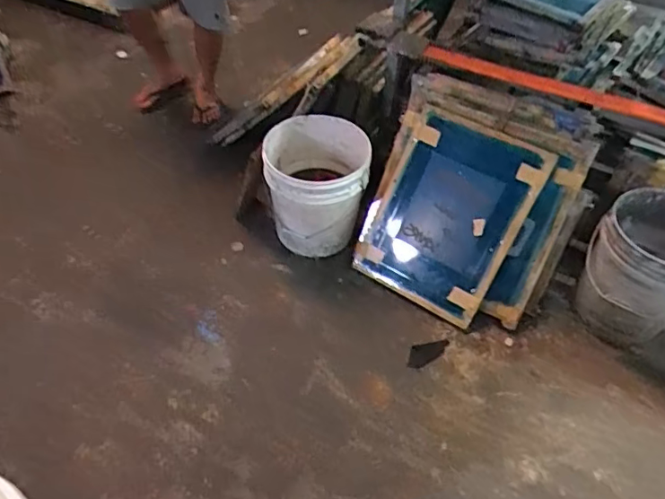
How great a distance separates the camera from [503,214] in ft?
5.203

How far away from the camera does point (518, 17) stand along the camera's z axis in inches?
83.62

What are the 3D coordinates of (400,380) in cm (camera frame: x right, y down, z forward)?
(19.8, 38.1, 155.7)

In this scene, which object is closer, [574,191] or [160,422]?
[160,422]

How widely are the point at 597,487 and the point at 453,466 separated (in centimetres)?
35.6

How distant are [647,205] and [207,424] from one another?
1.395m

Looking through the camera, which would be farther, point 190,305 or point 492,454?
point 190,305

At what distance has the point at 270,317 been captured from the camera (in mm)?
1687

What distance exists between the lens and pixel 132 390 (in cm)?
147.8

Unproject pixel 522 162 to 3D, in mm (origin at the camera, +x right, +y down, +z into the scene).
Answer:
(547, -249, 1543)

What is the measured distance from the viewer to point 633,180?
1699 mm

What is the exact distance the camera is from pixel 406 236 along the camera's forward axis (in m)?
1.703

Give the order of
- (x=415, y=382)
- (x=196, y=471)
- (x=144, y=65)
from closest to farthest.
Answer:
(x=196, y=471)
(x=415, y=382)
(x=144, y=65)

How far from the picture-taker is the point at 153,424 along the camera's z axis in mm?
1413

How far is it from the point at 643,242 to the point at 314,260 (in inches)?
40.10

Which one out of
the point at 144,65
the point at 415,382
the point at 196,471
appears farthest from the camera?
the point at 144,65

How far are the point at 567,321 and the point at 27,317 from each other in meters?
1.640

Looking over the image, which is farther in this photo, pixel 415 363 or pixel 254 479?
pixel 415 363

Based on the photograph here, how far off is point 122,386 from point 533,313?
4.033 feet

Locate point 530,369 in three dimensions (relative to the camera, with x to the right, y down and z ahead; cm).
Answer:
(57.8, 34.9, 156.4)

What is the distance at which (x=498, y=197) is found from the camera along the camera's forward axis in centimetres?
159.3

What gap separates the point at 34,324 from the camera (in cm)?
159.8

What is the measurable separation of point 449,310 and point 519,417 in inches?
14.31
